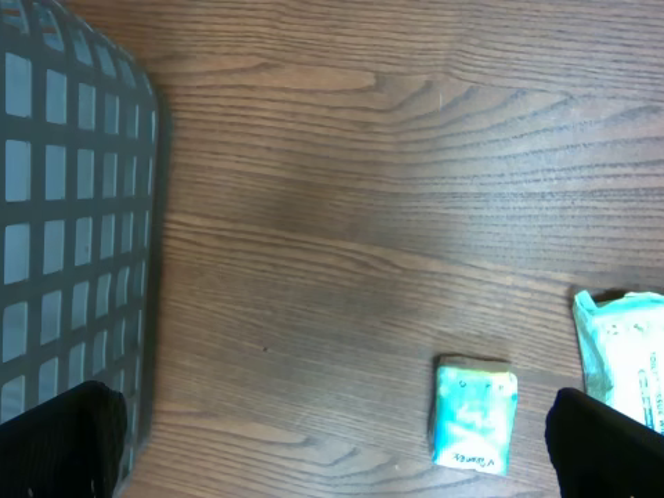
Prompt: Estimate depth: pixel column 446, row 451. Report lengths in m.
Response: That's 0.314 meters.

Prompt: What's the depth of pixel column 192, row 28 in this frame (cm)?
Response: Its depth is about 33.8 centimeters.

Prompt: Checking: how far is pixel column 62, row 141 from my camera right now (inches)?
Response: About 8.5 inches.

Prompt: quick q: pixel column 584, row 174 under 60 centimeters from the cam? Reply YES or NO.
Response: YES

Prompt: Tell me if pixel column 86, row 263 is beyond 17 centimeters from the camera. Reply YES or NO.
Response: YES

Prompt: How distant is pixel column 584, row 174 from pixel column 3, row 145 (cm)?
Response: Somewhere around 32.8 centimeters.

